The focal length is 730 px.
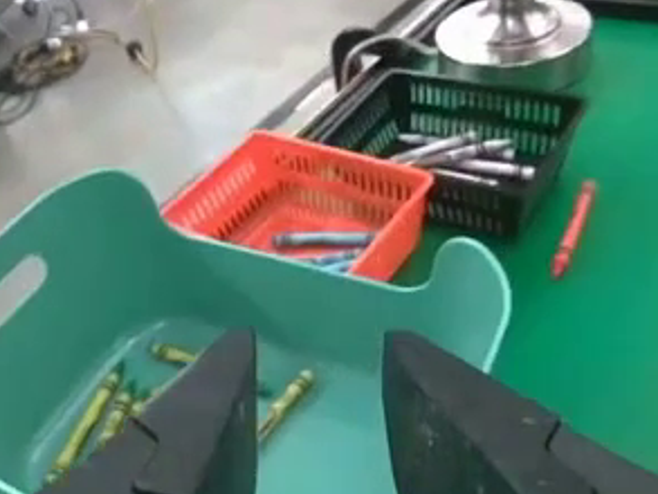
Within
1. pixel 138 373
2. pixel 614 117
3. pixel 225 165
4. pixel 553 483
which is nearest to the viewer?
pixel 553 483

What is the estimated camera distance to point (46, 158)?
7.682 feet

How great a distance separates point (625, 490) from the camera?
6.4 centimetres

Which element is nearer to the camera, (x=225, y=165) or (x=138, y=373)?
(x=138, y=373)

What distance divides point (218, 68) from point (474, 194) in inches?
88.48

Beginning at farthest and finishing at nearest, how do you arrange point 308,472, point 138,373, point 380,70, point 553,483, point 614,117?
point 380,70 > point 614,117 > point 138,373 > point 308,472 > point 553,483

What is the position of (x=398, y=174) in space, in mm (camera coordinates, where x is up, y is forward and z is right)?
(47, 477, 43)

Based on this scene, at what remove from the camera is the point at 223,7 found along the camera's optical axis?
2.948m

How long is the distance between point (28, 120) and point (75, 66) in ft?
1.221

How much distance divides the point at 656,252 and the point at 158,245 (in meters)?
0.304

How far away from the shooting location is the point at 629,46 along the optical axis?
63.6 centimetres

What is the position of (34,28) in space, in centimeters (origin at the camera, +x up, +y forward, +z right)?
(97.8, 310.5, -131.6)

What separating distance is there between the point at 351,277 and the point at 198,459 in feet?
1.035

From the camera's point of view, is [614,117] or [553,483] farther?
[614,117]

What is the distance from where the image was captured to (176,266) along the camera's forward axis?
0.450 meters

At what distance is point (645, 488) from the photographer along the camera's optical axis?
0.213 feet

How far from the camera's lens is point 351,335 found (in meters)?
0.407

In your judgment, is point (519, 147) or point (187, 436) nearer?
point (187, 436)

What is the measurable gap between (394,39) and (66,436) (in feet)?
1.429

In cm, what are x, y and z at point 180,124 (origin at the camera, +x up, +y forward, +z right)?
(40.0, 233.6, -48.9)

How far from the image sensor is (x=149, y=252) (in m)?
0.449

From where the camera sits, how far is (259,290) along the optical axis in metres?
0.424

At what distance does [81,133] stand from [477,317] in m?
2.324
